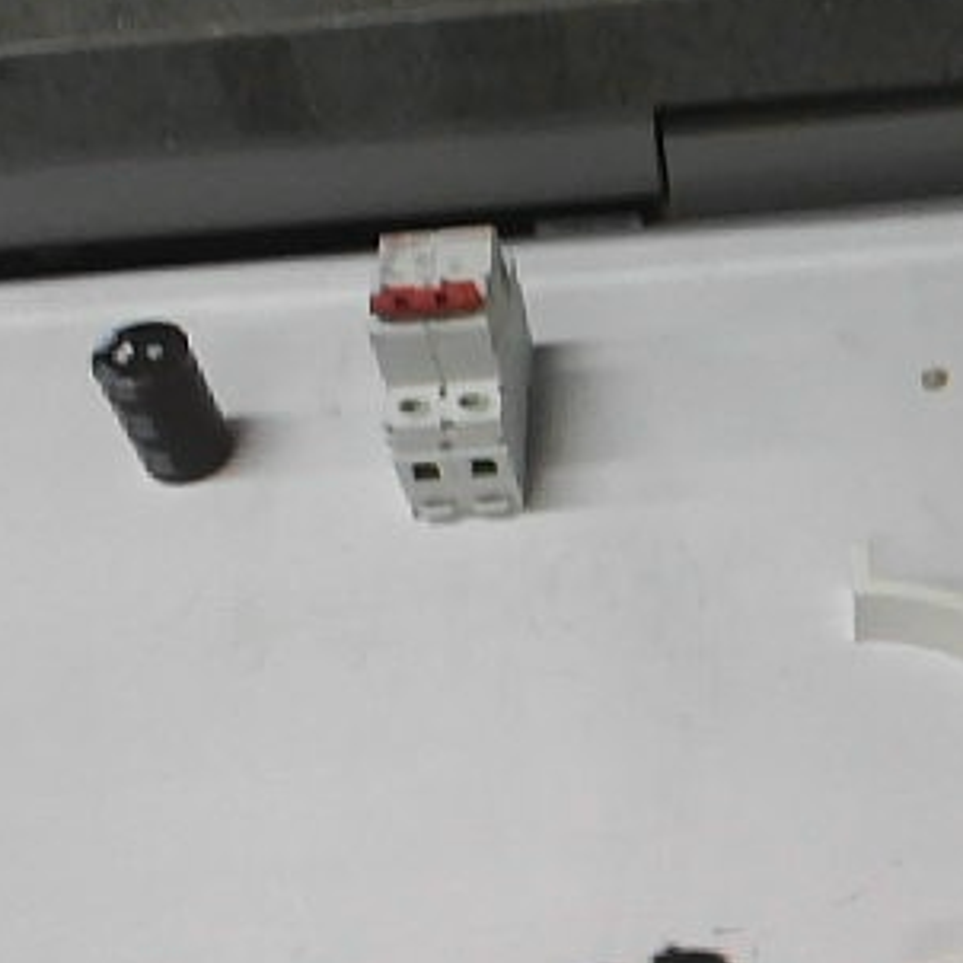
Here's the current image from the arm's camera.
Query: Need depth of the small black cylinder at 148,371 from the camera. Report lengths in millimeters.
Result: 474 millimeters
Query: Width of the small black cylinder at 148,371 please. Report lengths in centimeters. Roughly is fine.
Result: 3 centimeters
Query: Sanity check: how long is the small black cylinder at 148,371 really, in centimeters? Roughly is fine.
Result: 5 centimeters
